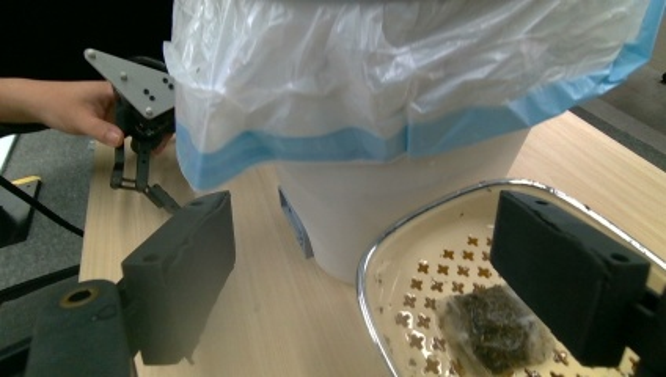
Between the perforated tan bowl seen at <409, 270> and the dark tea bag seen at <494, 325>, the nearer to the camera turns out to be the dark tea bag.
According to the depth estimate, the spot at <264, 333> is 280 mm from the camera.
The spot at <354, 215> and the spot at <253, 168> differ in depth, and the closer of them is the spot at <354, 215>.
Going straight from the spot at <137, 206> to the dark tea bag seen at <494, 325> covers 371 mm.
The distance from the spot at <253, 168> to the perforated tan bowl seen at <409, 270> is 271 mm.
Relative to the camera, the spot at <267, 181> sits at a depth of 402 mm.
